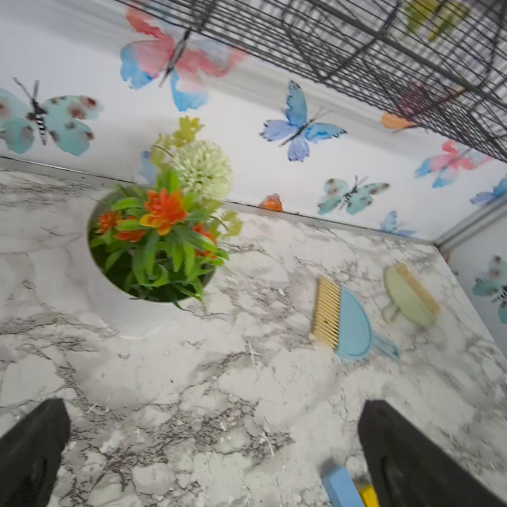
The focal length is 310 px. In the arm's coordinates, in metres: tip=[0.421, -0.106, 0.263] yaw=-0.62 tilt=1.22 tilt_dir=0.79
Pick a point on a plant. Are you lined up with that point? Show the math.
Plant: pixel (154, 261)
Going straight down, the gripper lands at: (98, 483)
Error right in the image ≈ -0.005 m, ignoring height (the point only appears right of the landing spot because of the viewpoint)
Error up in the image ≈ 0.119 m
Image right, in the arm's axes = (cos(yaw), sin(yaw)) = (cos(-0.62), sin(-0.62)) = (0.814, -0.581)
Image up, in the arm's axes = (-sin(yaw), cos(yaw)) = (0.581, 0.814)
Move = error right · image right + error up · image up = -0.005 · (0.814, -0.581) + 0.119 · (0.581, 0.814) = (0.065, 0.100) m
Target = tip + move = (0.421, -0.106) + (0.065, 0.100) = (0.486, -0.006) m
Distance to move = √(0.065² + 0.100²) = 0.119 m
Lined up (within 0.02 m)? 0.119 ≥ 0.02, so no
